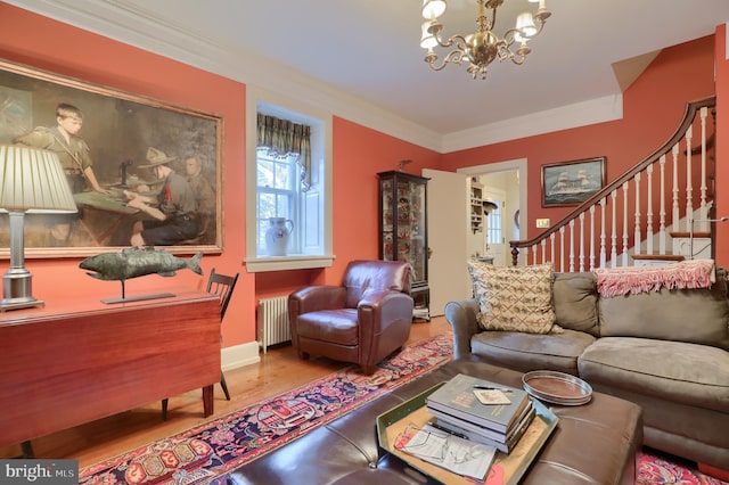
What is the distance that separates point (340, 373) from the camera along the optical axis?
271 centimetres

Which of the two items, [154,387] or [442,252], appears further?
[442,252]

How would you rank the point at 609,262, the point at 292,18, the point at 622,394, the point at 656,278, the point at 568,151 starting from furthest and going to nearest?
1. the point at 568,151
2. the point at 609,262
3. the point at 292,18
4. the point at 656,278
5. the point at 622,394

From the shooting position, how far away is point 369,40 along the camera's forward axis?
9.02 ft

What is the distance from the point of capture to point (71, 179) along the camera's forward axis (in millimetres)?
2105

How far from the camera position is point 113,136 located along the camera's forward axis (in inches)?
89.7

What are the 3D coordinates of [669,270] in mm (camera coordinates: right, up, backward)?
(1851, -170, -2041)

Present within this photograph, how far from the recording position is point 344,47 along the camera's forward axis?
2.85m

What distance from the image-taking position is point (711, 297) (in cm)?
193

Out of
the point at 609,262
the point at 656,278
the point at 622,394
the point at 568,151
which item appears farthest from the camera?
the point at 568,151

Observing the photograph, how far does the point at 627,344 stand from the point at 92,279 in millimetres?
3280

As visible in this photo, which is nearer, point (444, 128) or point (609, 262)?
point (609, 262)

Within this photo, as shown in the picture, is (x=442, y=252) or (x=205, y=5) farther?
(x=442, y=252)

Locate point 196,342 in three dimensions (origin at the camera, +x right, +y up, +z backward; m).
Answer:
(-1.00, -0.59, -1.99)

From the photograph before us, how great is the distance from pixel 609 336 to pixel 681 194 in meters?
2.31

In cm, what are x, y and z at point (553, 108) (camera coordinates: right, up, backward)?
(239, 170, -426)

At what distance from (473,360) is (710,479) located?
113 cm

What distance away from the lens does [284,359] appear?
3.07 meters

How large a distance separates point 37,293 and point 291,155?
7.79ft

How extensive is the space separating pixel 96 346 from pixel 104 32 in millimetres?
2071

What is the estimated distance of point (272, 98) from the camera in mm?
3186

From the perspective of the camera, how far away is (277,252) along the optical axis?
341cm

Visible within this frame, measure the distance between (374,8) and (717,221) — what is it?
2.92m
